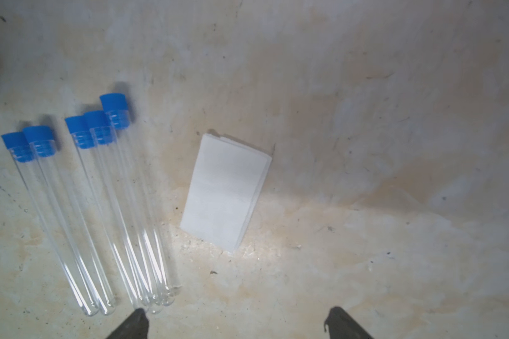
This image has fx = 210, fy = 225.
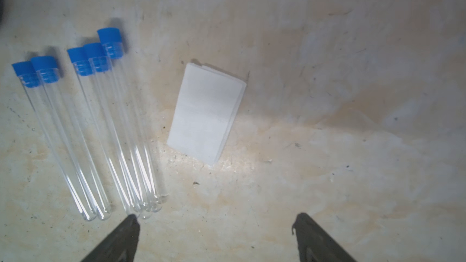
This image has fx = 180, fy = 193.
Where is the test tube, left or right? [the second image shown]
left
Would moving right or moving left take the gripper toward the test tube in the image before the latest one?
left
